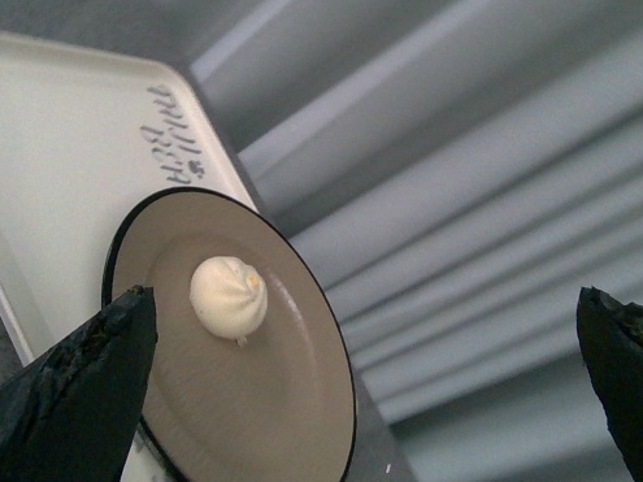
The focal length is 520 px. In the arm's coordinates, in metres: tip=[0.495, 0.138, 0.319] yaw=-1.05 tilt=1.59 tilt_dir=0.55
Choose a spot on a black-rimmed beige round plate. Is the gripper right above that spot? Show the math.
Black-rimmed beige round plate: at (257, 415)
Going straight down, the gripper lands: below the image
Gap right in the image ~ 0.139 m
Gap up in the image ~ 0.144 m
Image right, in the arm's axes = (cos(yaw), sin(yaw)) = (cos(-1.05), sin(-1.05)) = (0.498, -0.867)
Image up, in the arm's axes = (-sin(yaw), cos(yaw)) = (0.867, 0.498)
Move = gap right * image right + gap up * image up = 0.139 * (0.498, -0.867) + 0.144 * (0.867, 0.498) = (0.194, -0.049) m
Goal = tip + move = (0.495, 0.138) + (0.194, -0.049) = (0.689, 0.089) m
Distance to move = sqrt(0.194**2 + (-0.049)**2) = 0.200 m
Lined up (within 0.02 m)? 0.200 >= 0.02, so no
